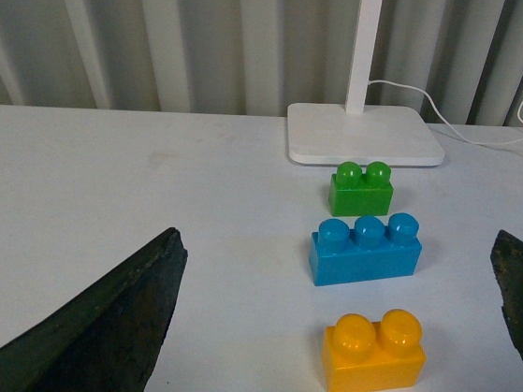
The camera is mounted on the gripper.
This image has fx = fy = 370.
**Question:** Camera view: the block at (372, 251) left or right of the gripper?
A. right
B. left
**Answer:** A

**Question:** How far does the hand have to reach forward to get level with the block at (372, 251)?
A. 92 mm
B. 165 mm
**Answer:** B

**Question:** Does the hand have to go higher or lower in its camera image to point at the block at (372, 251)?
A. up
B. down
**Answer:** B

